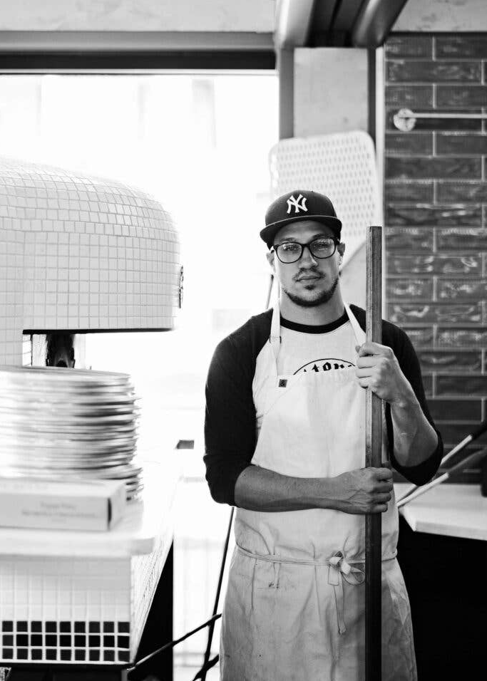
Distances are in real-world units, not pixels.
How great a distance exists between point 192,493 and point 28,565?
2.31 meters

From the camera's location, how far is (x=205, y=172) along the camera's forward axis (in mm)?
3425

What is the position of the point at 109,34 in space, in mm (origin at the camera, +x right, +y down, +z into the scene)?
(-622, -1421, 3251)

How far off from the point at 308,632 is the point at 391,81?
231 centimetres

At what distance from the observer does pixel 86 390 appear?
1156 mm

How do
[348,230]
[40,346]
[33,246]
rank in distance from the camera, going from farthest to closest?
[348,230]
[40,346]
[33,246]

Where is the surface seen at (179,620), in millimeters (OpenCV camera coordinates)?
(-320, 1398, 3489)

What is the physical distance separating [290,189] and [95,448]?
7.06 feet

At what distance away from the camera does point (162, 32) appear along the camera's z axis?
3.26m

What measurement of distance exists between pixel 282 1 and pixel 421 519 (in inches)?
79.0

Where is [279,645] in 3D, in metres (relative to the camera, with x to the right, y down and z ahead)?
(0.10, 0.80, 1.84)

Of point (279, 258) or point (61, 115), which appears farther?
point (61, 115)

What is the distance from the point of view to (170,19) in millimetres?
3255

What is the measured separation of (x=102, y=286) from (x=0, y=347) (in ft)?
0.84

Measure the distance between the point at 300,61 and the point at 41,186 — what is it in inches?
76.8

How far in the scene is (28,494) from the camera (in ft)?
3.35

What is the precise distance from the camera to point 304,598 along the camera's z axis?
1.82m

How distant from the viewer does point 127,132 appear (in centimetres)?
342

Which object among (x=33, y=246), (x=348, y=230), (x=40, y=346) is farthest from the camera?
(x=348, y=230)

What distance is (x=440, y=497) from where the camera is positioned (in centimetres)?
290

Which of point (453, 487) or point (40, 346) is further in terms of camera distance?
point (453, 487)

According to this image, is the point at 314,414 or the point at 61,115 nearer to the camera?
the point at 314,414

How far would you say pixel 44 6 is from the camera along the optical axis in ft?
10.6
